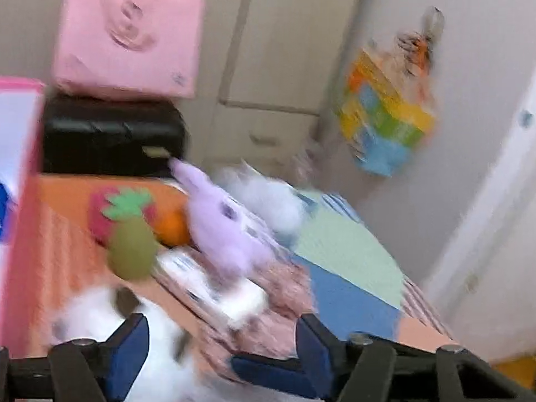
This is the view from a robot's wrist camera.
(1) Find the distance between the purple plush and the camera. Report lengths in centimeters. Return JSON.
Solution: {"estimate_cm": 28.4}
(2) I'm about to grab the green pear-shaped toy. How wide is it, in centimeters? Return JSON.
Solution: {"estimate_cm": 3.9}
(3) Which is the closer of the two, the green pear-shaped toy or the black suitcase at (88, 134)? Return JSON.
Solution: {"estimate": "green pear-shaped toy"}
